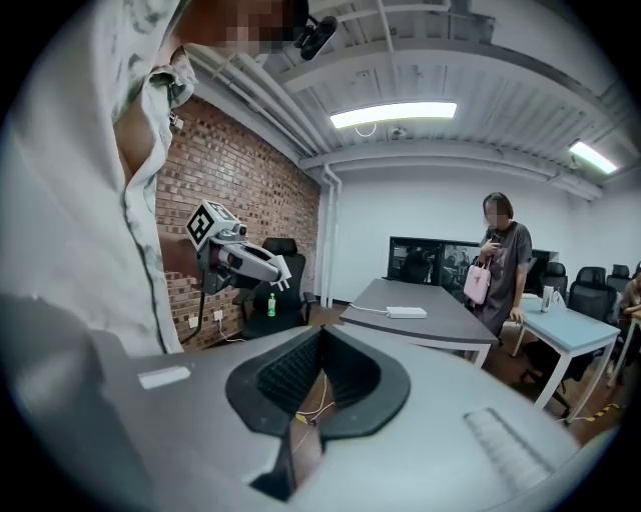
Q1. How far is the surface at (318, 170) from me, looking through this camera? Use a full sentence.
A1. The surface at (318, 170) is at a depth of 2.09 m.

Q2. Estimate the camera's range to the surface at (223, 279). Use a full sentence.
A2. Looking through the camera, the surface at (223, 279) is about 0.21 m away.

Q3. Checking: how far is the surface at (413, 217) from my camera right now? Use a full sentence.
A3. Measured from the camera, the surface at (413, 217) is 1.98 m away.

